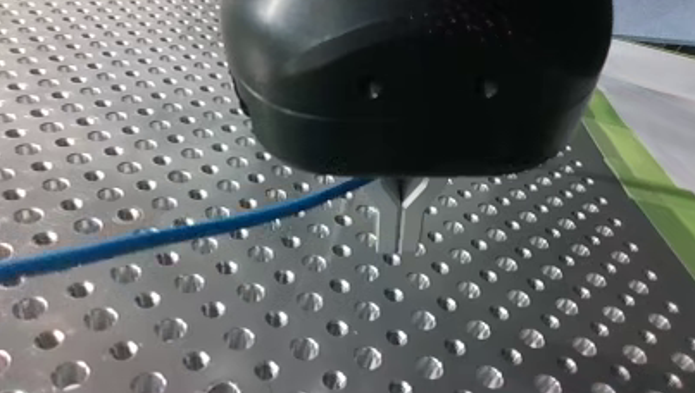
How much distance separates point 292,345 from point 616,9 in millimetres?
776

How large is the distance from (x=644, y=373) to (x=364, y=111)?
0.526 ft

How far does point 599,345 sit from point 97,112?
23.7cm

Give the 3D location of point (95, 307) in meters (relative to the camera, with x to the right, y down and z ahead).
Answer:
(-0.074, 0.033, 0.156)

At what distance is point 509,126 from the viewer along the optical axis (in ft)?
0.275

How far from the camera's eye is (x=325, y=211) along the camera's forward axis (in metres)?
0.221

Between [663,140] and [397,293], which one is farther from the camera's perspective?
[663,140]

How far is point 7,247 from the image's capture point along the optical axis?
17.0 cm

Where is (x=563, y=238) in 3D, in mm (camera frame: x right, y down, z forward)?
(100, 20, 242)

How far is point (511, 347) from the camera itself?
0.582 feet

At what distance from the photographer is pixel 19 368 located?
0.445 feet

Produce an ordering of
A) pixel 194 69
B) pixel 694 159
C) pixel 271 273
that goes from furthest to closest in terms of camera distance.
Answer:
1. pixel 694 159
2. pixel 194 69
3. pixel 271 273

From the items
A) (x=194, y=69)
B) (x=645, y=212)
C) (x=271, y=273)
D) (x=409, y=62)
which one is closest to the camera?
(x=409, y=62)

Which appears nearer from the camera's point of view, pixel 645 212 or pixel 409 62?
pixel 409 62

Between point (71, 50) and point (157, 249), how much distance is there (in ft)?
0.584

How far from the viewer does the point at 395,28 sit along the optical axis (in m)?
0.073

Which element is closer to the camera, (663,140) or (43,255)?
(43,255)

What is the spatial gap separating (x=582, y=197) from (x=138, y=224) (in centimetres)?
22.0

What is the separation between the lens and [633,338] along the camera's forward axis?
0.636 feet

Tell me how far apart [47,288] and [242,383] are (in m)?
0.067

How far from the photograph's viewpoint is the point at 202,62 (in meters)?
0.324

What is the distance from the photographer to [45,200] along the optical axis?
19.2 centimetres

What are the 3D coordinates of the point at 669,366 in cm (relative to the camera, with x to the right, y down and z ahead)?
(11.7, 6.1, 18.6)
